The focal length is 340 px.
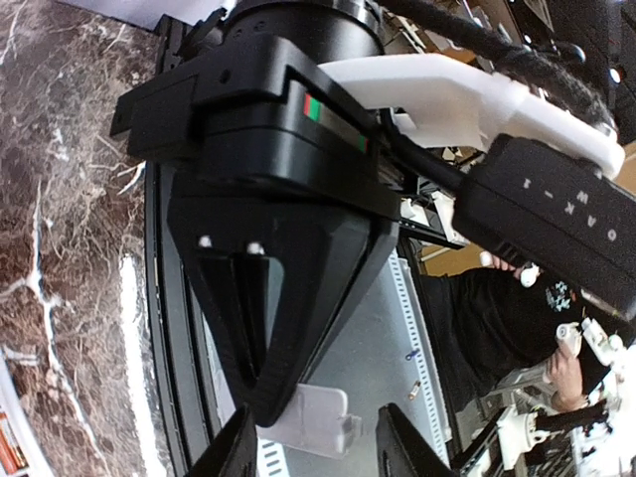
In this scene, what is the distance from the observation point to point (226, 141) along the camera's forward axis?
6.2 cm

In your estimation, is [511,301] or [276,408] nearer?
[276,408]

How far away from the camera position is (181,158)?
0.251 ft

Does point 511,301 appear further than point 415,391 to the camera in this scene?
Yes

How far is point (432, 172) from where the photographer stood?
0.262ft

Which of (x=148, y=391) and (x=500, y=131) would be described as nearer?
(x=500, y=131)

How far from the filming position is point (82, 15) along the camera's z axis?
1.147 feet

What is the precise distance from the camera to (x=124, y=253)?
30.1 centimetres

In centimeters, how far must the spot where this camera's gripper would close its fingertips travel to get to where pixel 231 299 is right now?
4.8

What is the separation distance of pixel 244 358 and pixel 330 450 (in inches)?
1.66

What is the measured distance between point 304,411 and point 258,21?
124 mm

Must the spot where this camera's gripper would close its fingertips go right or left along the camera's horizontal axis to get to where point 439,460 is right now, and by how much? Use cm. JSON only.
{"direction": "right", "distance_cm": 2.6}

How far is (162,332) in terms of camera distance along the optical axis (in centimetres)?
29.8

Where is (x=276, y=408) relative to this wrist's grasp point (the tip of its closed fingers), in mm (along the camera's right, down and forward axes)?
(-13, 0, 8)

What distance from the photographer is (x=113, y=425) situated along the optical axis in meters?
0.227

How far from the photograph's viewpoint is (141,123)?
0.243 ft

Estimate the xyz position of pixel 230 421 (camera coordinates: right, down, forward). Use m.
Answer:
(-0.021, 0.048, 0.080)

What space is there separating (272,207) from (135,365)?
264mm

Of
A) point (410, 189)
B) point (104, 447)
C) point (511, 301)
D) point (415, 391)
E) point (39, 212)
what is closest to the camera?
point (410, 189)

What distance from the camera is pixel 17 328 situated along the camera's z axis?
0.201m

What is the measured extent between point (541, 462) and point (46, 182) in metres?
3.704

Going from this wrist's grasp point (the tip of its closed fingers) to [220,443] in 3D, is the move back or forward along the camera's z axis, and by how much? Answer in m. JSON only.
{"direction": "back", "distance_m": 0.023}

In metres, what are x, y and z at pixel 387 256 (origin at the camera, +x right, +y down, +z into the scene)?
(0.026, 0.006, 0.112)

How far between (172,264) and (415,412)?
1.512 ft

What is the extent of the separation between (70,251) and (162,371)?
140mm

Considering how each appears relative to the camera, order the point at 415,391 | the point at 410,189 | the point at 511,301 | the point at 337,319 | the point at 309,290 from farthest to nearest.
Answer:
1. the point at 511,301
2. the point at 415,391
3. the point at 410,189
4. the point at 337,319
5. the point at 309,290

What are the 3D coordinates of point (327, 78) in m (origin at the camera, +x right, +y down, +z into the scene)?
(0.004, -0.035, 0.069)
